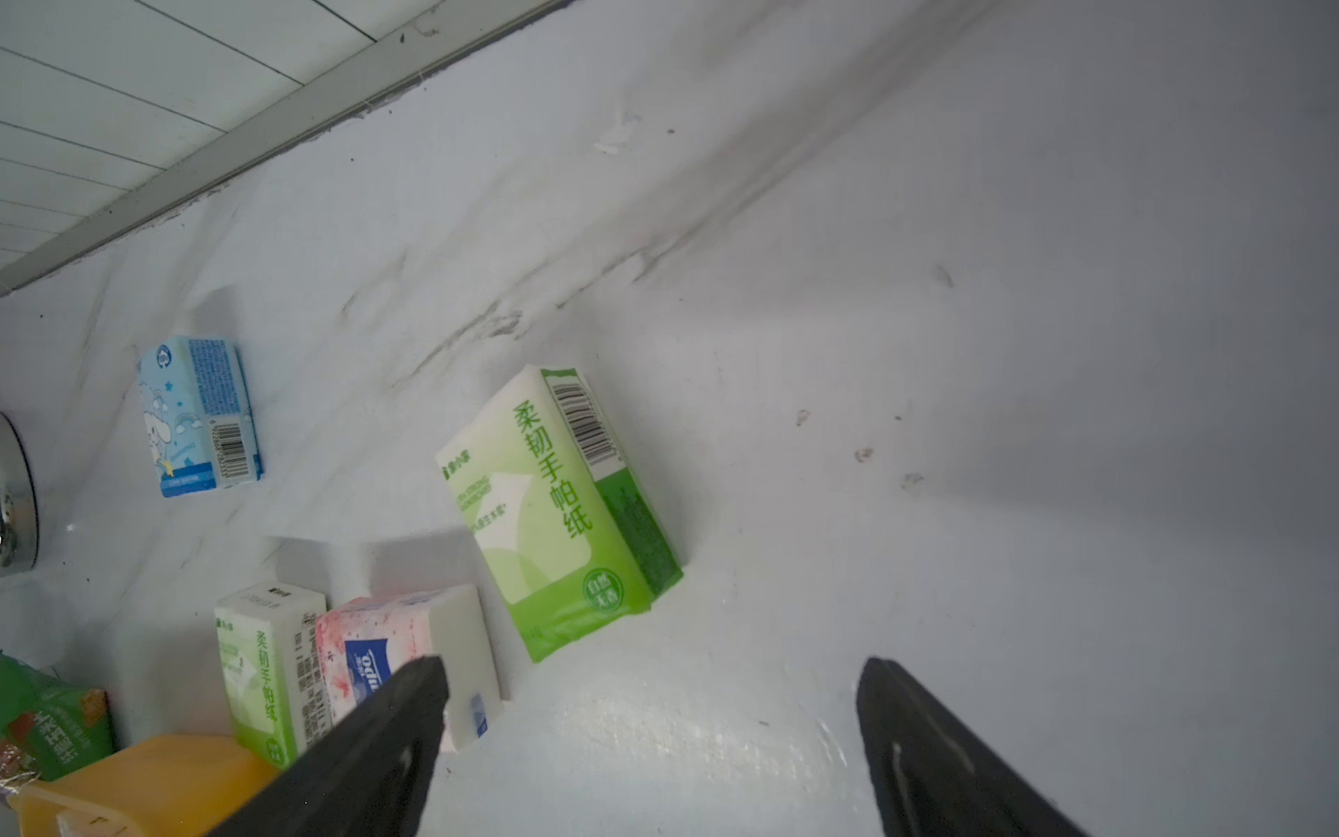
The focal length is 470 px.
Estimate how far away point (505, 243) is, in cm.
17.3
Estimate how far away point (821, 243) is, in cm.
12.7
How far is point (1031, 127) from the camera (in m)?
0.11
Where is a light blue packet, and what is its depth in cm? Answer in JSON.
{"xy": [197, 416], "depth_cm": 23.2}
